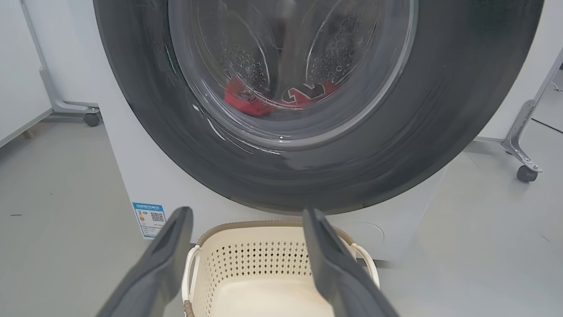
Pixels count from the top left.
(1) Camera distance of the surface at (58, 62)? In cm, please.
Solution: 102.8
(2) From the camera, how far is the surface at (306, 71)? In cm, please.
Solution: 48.4
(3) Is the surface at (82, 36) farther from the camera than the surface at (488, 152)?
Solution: No.
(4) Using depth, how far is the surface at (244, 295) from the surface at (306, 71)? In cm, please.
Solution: 44.1
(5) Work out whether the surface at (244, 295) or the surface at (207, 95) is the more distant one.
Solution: surface at (244, 295)
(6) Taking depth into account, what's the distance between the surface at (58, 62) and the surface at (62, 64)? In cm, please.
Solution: 1.8
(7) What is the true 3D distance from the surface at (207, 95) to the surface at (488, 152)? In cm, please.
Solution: 120.8
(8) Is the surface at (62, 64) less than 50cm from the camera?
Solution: No.
